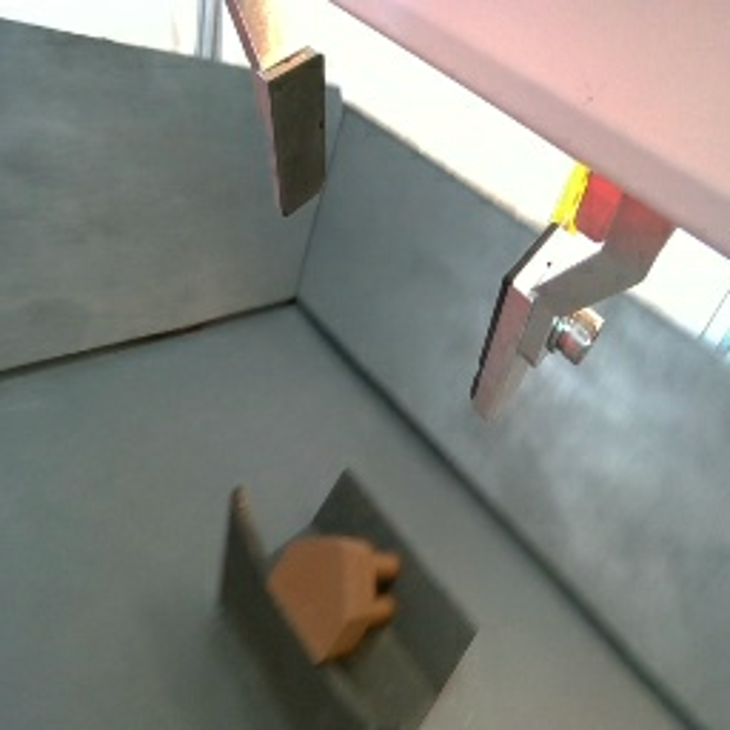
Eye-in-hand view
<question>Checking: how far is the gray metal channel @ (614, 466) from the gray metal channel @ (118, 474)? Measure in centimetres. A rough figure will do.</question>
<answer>39 cm</answer>
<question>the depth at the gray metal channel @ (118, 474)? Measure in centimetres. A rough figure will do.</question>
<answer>31 cm</answer>
